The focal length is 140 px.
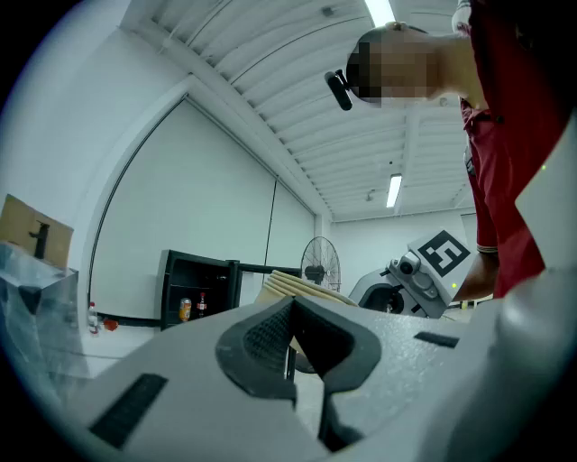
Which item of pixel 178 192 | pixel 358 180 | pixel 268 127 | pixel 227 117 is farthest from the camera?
pixel 358 180

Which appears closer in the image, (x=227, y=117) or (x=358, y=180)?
(x=227, y=117)

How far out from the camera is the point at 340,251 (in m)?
4.11

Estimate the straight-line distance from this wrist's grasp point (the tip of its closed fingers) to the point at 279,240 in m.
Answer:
2.22

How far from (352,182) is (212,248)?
300.2 cm

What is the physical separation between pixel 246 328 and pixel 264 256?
1.96 metres

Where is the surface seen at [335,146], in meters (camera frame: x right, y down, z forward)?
(0.781, -1.426, 2.053)

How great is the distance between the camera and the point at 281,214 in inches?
96.48

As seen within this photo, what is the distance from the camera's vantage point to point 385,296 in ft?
0.53

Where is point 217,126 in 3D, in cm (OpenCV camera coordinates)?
(-93.7, -133.9, 139.3)

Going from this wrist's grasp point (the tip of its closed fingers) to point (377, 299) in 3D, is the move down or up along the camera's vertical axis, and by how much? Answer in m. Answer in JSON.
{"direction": "down", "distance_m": 0.047}

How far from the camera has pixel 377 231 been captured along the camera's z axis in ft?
12.45

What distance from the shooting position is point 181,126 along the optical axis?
3.284ft

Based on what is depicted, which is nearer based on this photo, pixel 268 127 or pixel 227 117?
pixel 227 117

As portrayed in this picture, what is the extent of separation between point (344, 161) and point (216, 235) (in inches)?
97.56

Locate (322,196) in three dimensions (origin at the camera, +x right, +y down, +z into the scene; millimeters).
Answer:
(855, -895, 3503)

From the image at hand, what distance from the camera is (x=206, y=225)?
1259 millimetres

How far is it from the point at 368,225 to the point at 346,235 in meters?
0.78

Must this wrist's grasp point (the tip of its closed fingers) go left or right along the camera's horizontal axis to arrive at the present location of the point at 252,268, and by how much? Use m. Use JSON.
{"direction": "left", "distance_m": 0.227}

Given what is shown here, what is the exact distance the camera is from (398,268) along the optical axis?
15.8cm

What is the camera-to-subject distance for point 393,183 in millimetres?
2084

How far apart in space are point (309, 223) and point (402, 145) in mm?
2608

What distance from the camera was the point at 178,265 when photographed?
61.5cm

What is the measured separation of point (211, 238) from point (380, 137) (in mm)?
2780

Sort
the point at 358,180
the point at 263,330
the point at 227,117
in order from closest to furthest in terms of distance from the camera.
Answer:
the point at 263,330 → the point at 227,117 → the point at 358,180

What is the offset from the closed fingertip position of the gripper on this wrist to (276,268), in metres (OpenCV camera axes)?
(-0.087, 0.168, 0.653)

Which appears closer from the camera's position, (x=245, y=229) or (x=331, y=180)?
(x=245, y=229)
